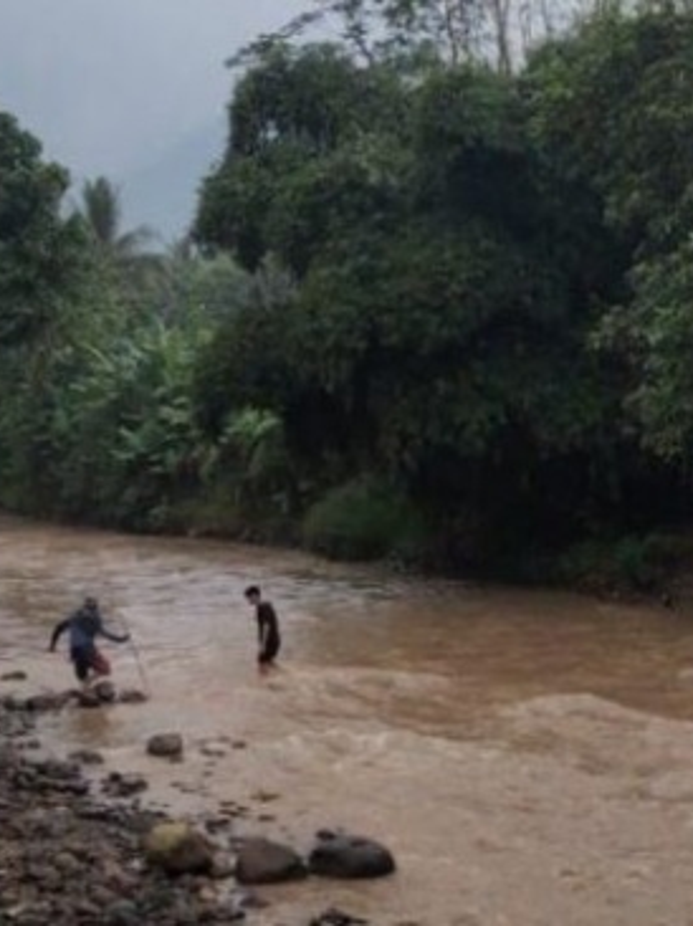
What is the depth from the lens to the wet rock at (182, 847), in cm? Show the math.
Opposite edges: (142, 847), (213, 847)
Actual span parallel to the image plane ≈ 39.1 cm
Span in the image = 213 − 142 = 71 px
Focal length ≈ 1600 px
Depth = focal length × actual span ÷ span in the image = 1600 × 39.1 ÷ 71 = 881.1 cm
